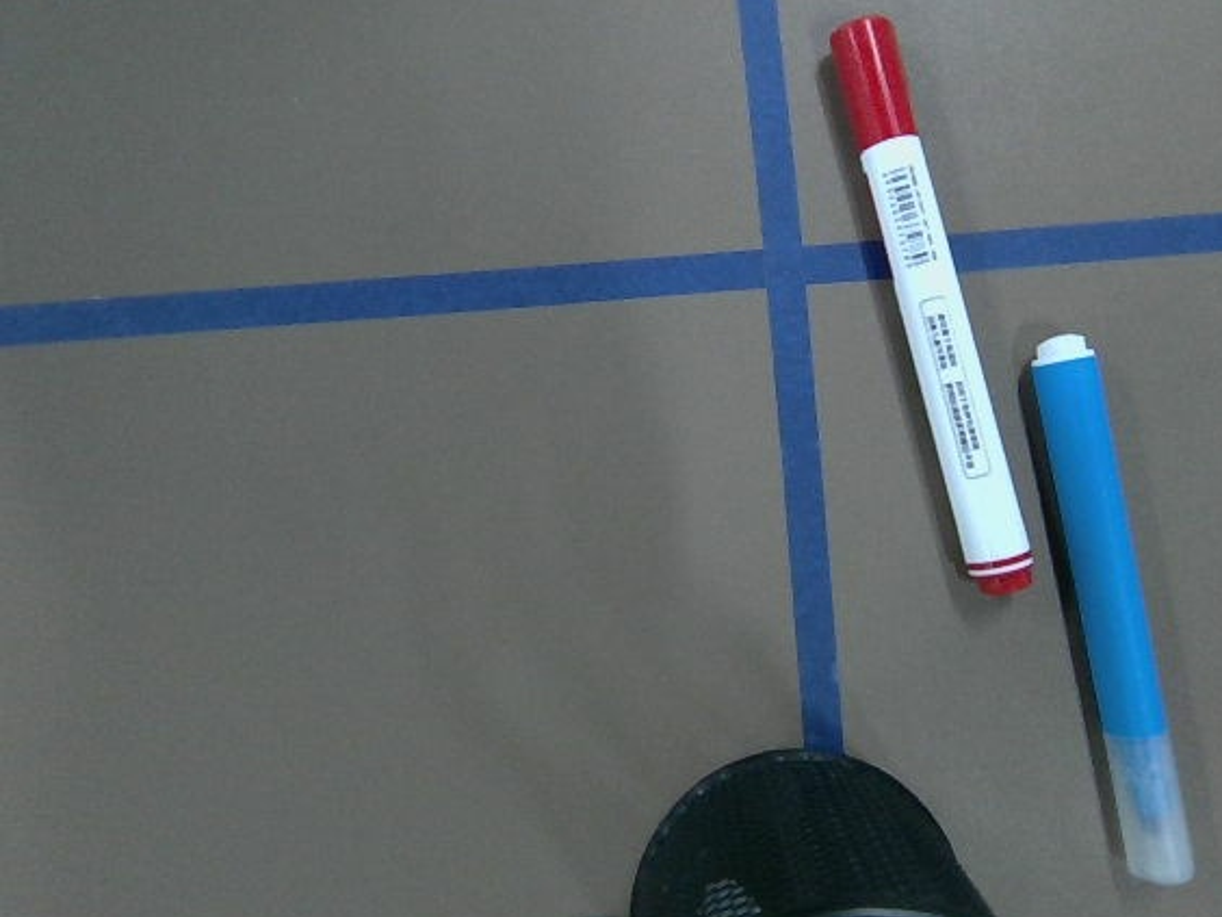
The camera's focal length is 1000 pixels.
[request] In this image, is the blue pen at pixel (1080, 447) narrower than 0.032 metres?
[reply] yes
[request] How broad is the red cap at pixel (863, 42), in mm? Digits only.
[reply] 15
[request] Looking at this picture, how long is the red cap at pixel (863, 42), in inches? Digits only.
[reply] 1.2
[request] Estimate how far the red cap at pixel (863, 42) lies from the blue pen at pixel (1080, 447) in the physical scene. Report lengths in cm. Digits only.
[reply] 11.1
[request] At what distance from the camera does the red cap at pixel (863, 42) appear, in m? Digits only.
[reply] 0.242
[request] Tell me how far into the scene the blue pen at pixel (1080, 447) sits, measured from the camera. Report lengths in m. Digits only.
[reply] 0.241
